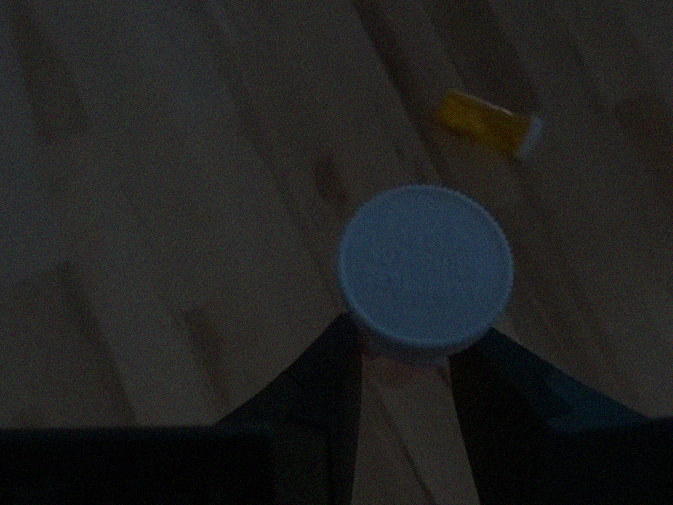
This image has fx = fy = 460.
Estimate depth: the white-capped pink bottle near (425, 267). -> ~6.9 centimetres
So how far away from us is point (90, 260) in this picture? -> ~27.3 centimetres
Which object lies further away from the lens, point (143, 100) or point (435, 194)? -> point (143, 100)
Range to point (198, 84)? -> ~28.9 centimetres
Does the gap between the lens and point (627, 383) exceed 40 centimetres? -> no
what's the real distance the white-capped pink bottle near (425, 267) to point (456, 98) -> ~24.3 centimetres
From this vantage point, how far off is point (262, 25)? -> ~29.6 centimetres
